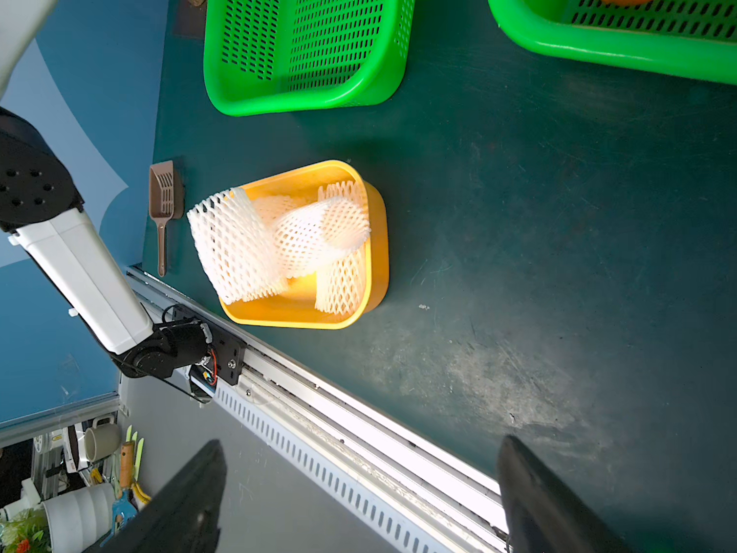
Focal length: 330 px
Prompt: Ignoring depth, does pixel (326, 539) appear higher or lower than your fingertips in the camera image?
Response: lower

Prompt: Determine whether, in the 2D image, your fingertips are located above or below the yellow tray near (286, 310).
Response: below

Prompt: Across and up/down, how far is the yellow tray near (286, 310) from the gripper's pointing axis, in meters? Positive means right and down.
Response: -0.090, 0.139

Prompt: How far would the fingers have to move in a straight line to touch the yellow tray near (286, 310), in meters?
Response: 0.340

